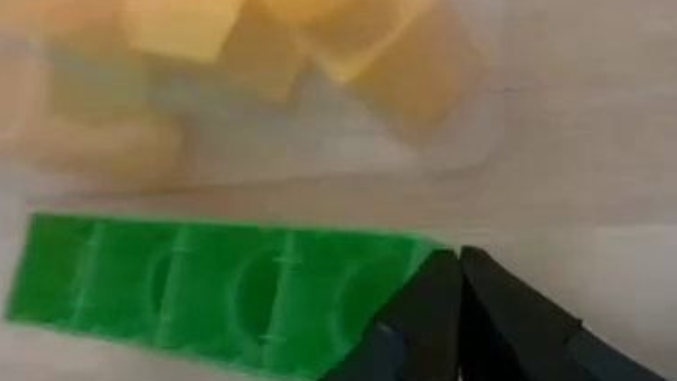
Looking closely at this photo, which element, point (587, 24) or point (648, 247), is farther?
point (587, 24)

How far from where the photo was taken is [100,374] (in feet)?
0.72

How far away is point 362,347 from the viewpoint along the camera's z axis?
68 millimetres

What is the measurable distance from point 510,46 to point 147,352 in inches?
6.07

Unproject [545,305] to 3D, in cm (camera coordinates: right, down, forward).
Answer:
(2.8, 1.6, 7.8)

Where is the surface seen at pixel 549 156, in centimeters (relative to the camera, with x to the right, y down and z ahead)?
(5.5, -0.9, 14.8)

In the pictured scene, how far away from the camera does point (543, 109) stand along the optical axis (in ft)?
0.50

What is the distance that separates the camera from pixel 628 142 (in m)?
0.14

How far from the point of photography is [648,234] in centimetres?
13.0

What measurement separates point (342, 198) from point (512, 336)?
0.11 meters

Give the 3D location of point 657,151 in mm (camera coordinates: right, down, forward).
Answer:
(77, -9, 134)

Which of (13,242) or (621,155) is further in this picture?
(13,242)

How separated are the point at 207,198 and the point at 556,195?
122 mm

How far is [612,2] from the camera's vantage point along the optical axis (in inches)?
5.84

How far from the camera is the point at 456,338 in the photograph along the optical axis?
7.1 cm

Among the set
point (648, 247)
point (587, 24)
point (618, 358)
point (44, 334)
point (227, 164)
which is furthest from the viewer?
point (44, 334)

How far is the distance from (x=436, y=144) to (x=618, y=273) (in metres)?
0.06

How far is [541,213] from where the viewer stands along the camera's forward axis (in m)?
0.15

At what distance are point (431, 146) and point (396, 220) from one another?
0.077 ft

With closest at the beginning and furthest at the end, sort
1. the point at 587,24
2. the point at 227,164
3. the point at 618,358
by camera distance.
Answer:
the point at 618,358 < the point at 587,24 < the point at 227,164

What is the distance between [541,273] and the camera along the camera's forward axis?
0.467 ft

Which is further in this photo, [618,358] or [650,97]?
[650,97]

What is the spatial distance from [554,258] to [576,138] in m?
0.03
